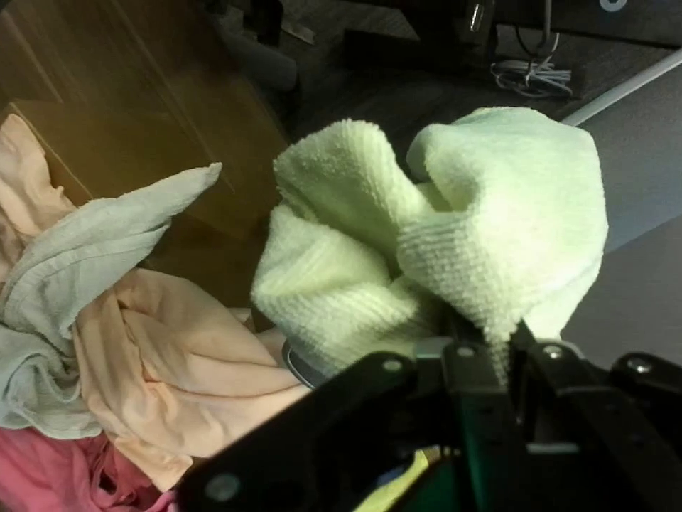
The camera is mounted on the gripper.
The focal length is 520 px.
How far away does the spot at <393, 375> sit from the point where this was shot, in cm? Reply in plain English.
The depth of the spot at <393, 375> is 11.6 cm.
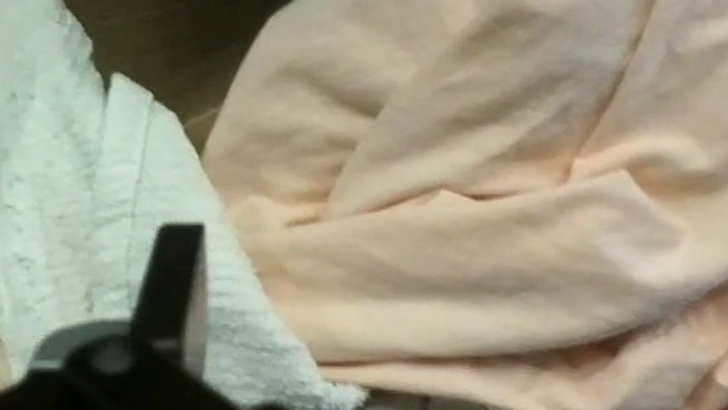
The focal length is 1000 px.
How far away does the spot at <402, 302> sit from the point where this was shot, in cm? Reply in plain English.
The depth of the spot at <402, 302> is 30.4 cm.
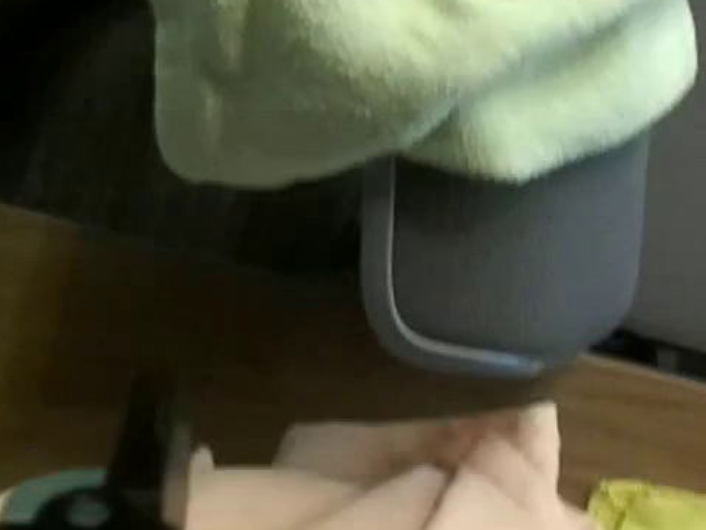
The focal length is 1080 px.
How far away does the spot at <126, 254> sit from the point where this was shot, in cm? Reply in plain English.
The depth of the spot at <126, 254> is 62.9 cm.
